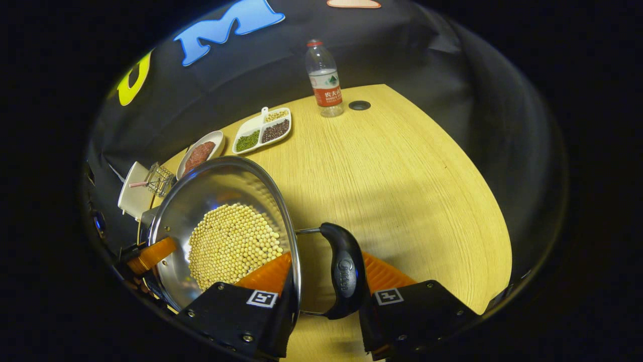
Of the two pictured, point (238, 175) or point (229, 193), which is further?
point (229, 193)

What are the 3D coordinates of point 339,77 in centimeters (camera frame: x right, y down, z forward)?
(5.5, -38.4, 39.8)

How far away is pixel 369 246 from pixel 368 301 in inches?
4.63

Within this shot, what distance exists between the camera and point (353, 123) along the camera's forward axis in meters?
0.315

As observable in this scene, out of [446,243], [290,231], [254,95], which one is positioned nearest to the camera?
[290,231]

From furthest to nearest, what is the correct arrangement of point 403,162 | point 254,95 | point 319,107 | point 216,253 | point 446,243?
point 254,95
point 319,107
point 403,162
point 216,253
point 446,243

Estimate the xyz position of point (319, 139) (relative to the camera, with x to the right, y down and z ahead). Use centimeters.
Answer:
(-0.5, -10.3, 30.8)

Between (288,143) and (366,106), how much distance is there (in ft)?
0.716

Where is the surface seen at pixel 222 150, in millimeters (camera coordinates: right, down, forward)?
(-274, -108, 371)

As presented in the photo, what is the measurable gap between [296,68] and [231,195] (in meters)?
0.431

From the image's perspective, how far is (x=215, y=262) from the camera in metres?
0.163

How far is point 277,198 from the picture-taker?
0.408ft

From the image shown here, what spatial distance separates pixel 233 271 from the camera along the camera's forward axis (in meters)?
0.153

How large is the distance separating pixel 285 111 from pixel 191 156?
1.101ft

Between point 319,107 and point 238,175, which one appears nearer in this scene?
point 238,175

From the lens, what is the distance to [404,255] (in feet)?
0.510

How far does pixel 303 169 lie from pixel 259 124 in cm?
23.2

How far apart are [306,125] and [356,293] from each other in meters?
0.365

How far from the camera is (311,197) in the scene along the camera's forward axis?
235 mm

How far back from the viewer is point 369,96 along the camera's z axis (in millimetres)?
377

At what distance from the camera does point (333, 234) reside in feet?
0.388

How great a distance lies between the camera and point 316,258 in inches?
7.07

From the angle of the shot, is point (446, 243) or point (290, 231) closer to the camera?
point (290, 231)
